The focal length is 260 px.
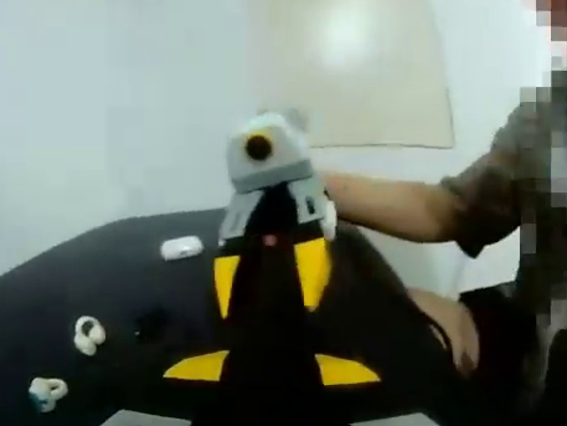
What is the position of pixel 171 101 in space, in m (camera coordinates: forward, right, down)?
(0.663, -0.317, -0.329)

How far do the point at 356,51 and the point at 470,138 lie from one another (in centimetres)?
43.1

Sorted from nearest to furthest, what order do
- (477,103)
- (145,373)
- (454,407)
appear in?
(454,407), (145,373), (477,103)

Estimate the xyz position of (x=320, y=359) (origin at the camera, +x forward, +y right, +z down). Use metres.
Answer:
(0.091, 0.015, 0.057)

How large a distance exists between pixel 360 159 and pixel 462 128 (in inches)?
14.15

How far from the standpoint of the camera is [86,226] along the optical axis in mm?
596

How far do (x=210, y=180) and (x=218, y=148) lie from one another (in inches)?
3.68

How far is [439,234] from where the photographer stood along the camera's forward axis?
0.307 meters

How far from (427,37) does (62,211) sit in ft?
3.753

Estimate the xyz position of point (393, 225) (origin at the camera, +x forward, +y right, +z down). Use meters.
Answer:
(0.315, 0.141, 0.014)

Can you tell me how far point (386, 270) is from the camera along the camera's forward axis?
9.59 inches

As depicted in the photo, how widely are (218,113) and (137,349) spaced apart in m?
0.646

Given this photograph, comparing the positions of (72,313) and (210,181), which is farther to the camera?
(210,181)

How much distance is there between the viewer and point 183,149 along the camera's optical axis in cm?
69.4

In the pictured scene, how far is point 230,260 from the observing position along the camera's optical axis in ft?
0.620

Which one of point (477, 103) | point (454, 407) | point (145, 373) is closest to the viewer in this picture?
point (454, 407)

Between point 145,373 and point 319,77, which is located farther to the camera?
point 319,77

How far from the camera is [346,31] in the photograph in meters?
0.601

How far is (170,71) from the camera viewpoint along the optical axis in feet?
2.107

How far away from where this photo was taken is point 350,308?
18.5 cm

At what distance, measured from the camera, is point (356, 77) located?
634mm

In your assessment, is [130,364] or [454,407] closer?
[454,407]

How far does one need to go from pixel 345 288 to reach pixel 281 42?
0.675 metres
